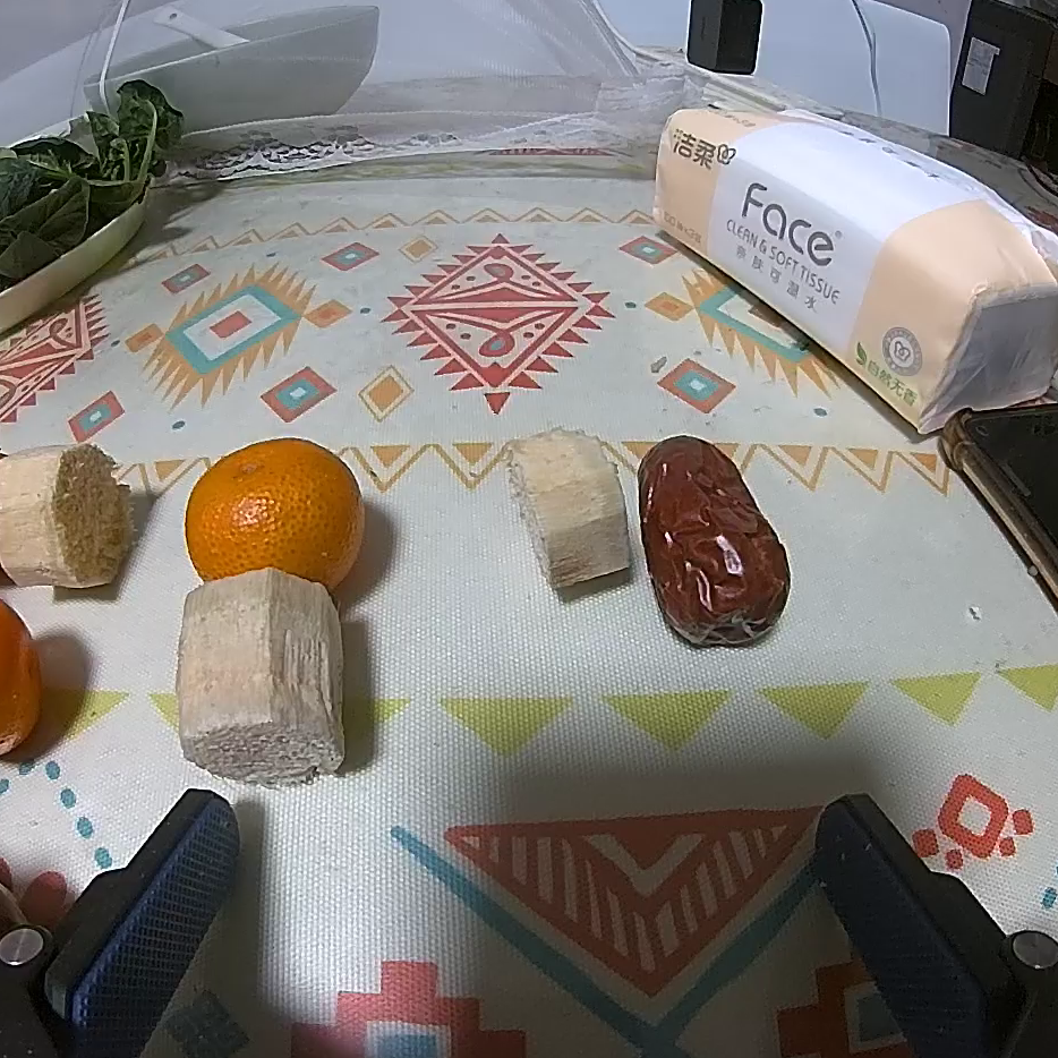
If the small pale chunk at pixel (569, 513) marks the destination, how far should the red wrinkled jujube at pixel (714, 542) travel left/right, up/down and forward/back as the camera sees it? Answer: left 2.6 cm, up 0.5 cm and forward 0.2 cm
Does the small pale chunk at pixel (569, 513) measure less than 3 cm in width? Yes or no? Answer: yes
